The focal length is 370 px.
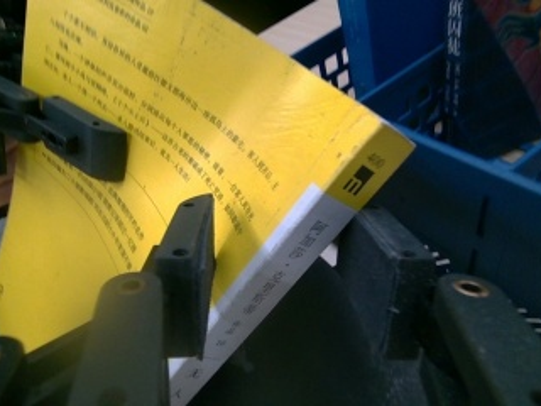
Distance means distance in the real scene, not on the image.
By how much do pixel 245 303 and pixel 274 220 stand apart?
2.9 cm

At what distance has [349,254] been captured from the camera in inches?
3.71

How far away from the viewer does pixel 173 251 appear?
70mm

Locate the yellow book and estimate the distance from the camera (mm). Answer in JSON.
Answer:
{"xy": [208, 109], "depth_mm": 118}

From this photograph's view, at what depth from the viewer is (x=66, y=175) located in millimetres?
170

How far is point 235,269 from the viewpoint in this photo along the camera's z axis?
0.11 meters

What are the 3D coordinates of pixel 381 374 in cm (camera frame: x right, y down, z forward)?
(4.6, 7.3, 15.8)

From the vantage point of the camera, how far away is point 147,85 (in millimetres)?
127

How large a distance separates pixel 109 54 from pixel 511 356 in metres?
0.14

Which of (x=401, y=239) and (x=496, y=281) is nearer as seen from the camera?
(x=401, y=239)

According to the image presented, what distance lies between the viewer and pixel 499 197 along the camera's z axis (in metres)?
0.14

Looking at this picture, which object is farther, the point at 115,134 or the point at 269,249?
the point at 115,134

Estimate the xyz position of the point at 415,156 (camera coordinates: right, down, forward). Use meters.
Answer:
(0.063, -0.021, 0.167)

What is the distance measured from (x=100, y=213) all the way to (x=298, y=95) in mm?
108

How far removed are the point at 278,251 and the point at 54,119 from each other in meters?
0.11

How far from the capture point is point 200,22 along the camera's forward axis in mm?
115

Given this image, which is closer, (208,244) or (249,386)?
(208,244)

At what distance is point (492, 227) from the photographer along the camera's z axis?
0.15m
